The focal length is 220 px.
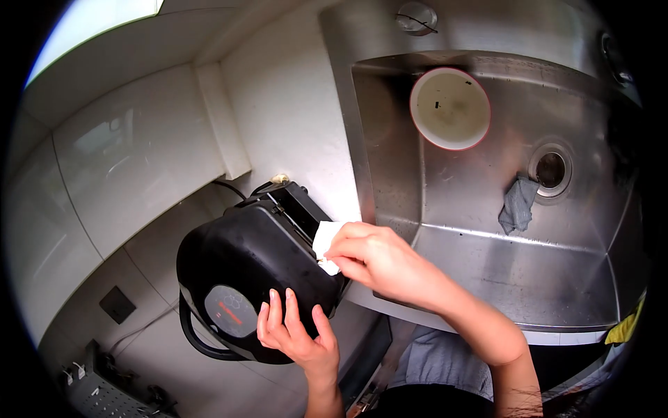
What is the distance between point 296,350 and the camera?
228 mm

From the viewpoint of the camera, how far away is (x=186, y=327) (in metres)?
0.353

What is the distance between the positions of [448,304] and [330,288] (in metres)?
0.148

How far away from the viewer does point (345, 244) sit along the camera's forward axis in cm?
23.7

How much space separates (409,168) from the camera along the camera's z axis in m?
0.369

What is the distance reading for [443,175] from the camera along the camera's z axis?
0.387 metres

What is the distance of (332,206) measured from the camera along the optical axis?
319 mm

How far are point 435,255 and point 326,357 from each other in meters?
0.291

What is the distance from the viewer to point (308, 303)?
266mm

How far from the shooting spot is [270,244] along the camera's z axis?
0.870 feet

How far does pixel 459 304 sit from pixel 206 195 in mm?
575

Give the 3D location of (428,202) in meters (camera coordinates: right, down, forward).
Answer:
(0.218, -0.008, 0.438)

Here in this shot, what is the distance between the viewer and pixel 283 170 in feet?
1.100

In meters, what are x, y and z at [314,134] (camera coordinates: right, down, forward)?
(-0.019, -0.091, 0.264)

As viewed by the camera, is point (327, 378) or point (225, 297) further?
point (225, 297)

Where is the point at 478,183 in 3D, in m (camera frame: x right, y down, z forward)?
(0.300, -0.045, 0.354)

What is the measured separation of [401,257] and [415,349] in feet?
1.232

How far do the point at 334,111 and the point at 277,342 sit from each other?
0.297 m

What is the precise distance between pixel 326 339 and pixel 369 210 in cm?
18.5
